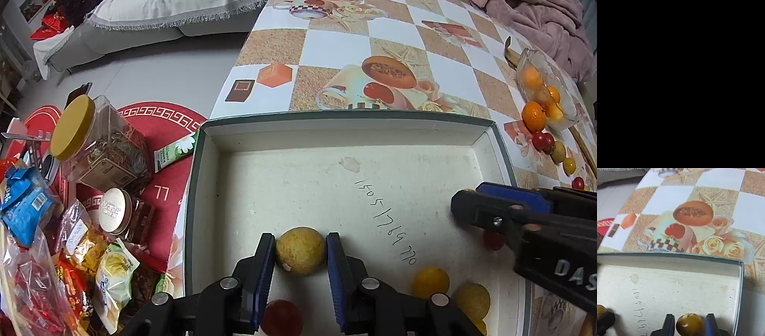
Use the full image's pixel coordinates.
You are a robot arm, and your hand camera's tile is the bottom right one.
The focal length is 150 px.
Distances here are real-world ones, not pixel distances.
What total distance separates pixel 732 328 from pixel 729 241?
89 mm

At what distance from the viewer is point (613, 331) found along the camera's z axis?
146 millimetres

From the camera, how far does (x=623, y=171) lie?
3.451 feet

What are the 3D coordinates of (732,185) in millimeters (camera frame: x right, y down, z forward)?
(71, -98, 188)

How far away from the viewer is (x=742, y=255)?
0.14 metres

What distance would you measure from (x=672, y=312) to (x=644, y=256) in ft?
0.20

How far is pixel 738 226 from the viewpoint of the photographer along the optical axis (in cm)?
15.7

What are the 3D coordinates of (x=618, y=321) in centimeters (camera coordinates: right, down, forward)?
(-7.6, 7.9, 14.9)

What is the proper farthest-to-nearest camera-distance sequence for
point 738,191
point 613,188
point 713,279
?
1. point 613,188
2. point 738,191
3. point 713,279

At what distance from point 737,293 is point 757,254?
0.153ft

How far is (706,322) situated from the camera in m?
0.10

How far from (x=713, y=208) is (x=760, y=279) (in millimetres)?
103

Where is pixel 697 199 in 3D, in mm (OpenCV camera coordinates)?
(22, -74, 194)

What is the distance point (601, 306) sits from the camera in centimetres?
14.3

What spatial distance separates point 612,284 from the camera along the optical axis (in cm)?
17.5

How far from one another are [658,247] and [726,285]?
3.66 inches

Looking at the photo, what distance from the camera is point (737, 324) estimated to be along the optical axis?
0.09 m

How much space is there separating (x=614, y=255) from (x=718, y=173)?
194 mm

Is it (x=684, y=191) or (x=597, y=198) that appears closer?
(x=684, y=191)

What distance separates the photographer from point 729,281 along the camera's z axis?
0.13 metres

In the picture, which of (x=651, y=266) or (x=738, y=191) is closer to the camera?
(x=651, y=266)

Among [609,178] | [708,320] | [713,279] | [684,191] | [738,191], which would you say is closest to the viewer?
[708,320]
